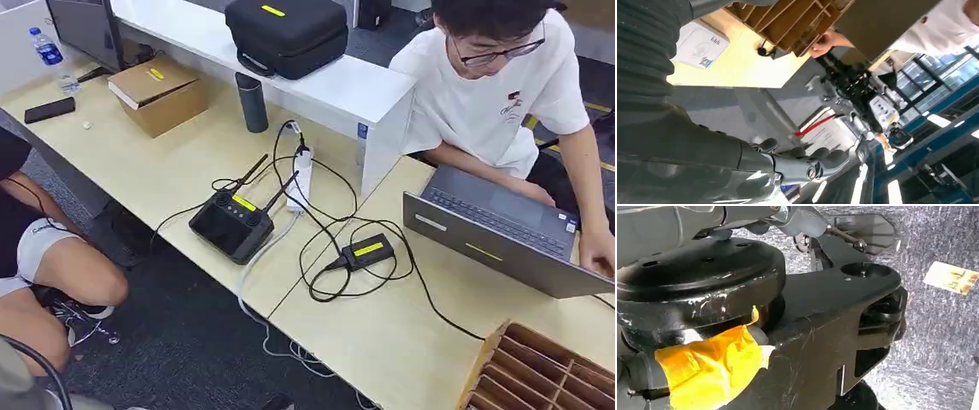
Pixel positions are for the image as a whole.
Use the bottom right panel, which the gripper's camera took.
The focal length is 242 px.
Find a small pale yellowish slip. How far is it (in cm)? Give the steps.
Location: (951, 277)
Opposite edges: (948, 290), (954, 266)
Size in the image = sqrt((954 - 948)^2 + (290 - 266)^2) = 25 px
Real size ≈ 5.8 cm
Distance = focal length * real size / size in the image = 242 * 5.8 / 25 = 56.1 cm
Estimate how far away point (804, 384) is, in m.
0.177
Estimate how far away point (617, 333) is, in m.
0.154
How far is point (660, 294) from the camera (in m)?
0.116
